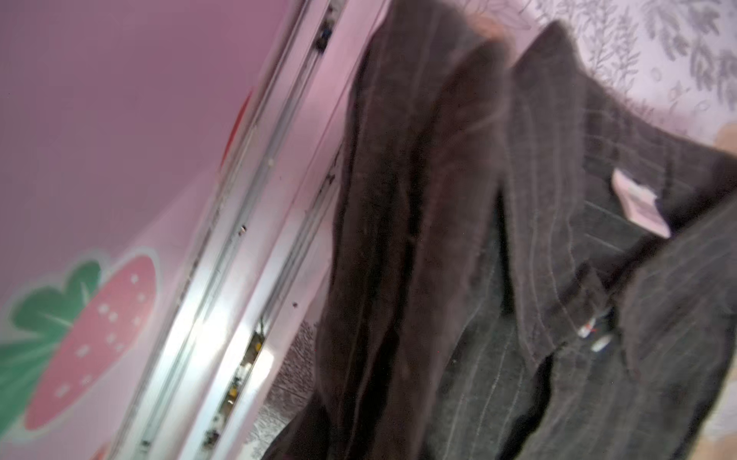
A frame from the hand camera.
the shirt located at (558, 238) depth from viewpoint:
10.7 centimeters
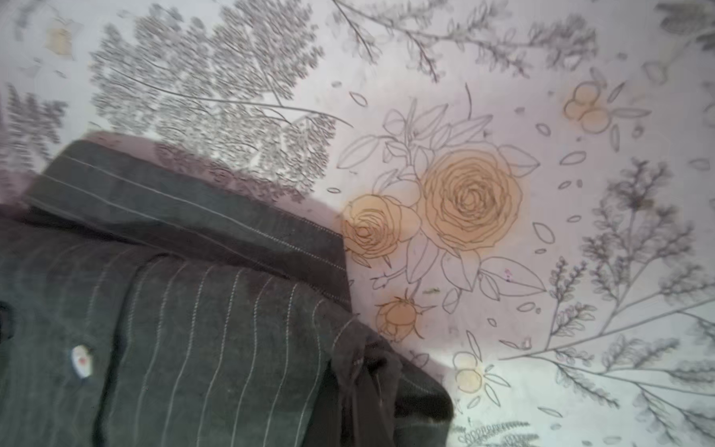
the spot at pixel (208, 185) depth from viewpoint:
12.4 centimeters
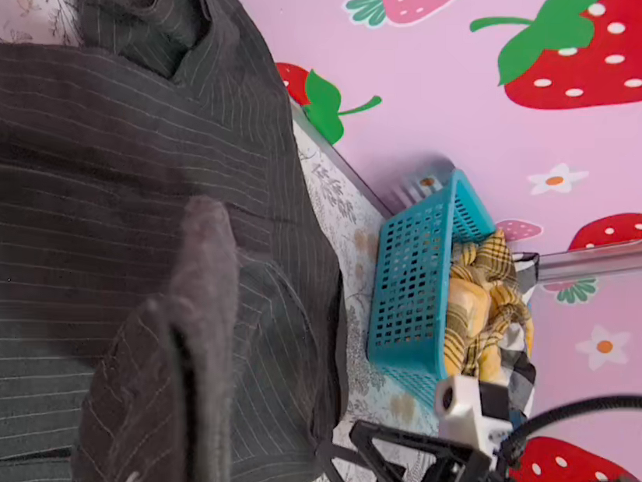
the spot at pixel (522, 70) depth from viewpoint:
62.2 centimeters
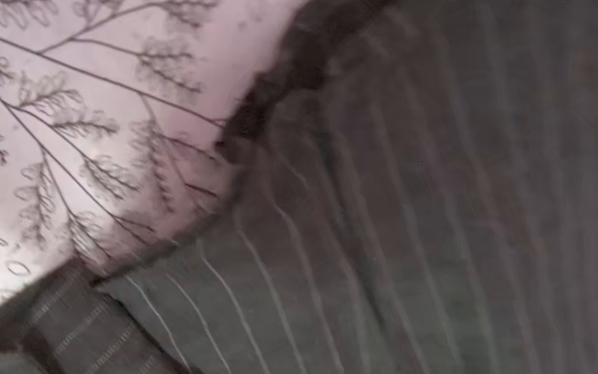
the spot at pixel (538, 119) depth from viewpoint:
16.0 centimeters
